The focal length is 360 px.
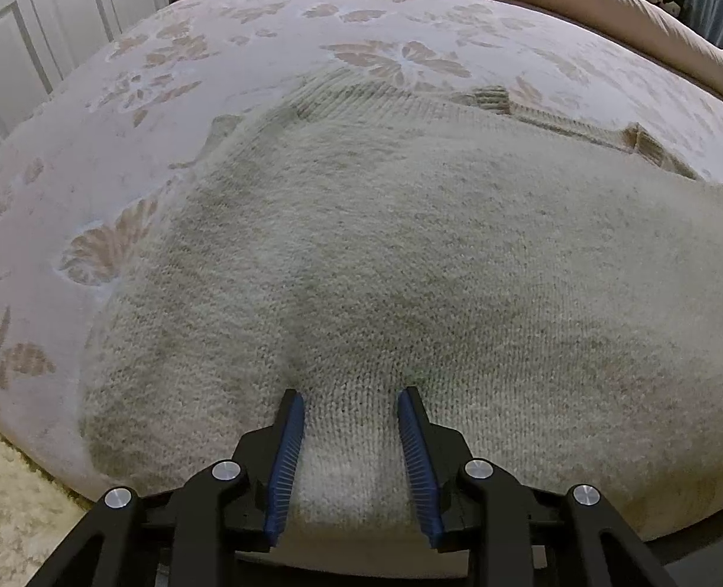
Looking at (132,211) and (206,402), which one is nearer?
(206,402)

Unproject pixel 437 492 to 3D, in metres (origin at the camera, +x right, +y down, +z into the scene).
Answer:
(0.017, 0.043, 0.069)

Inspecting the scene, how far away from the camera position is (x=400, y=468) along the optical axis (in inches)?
3.91

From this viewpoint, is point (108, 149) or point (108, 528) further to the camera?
point (108, 149)

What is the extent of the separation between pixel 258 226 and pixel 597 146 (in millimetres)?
254

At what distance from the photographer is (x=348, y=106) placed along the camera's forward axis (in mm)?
190

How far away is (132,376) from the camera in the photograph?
10.0 cm

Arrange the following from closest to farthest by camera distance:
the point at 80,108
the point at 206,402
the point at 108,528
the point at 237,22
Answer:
the point at 108,528
the point at 206,402
the point at 80,108
the point at 237,22

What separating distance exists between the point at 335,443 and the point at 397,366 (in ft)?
0.10

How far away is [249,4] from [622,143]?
22.12 inches

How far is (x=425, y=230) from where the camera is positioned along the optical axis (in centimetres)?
13.9

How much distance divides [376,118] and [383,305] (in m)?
0.12

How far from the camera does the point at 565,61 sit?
0.36 metres

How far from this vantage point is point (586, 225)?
0.475ft

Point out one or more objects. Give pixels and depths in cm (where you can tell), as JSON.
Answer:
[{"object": "cream knit sweater", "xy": [407, 268], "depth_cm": 13.0}, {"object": "bed", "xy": [51, 150]}]

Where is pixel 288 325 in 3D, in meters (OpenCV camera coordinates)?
(-0.024, 0.011, 0.119)

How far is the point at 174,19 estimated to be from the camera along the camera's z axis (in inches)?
16.45

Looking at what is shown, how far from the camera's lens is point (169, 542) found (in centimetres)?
5.7
